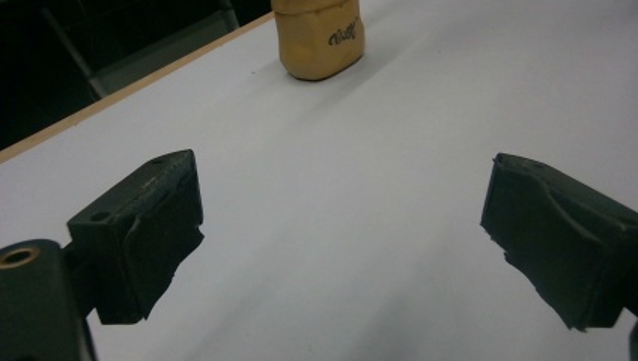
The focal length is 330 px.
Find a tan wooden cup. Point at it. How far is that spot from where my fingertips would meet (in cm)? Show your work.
Where the fingertips would meet: pixel (348, 186), depth ~ 11.2 cm
Tan wooden cup: pixel (321, 36), depth ~ 27.7 cm
Forward = object depth - fingertip depth = 27.7 - 11.2 = 16.5 cm
Right of the fingertips ~ -0.8 cm
Down from the fingertips ~ -12.4 cm
Straight-line distance = sqrt(forward**2 + right**2 + down**2) = sqrt(16.5**2 + (-0.8)**2 + (-12.4)**2) = 20.7 cm
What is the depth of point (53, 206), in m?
0.24
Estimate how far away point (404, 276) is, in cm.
14.7
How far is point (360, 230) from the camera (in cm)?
17.1
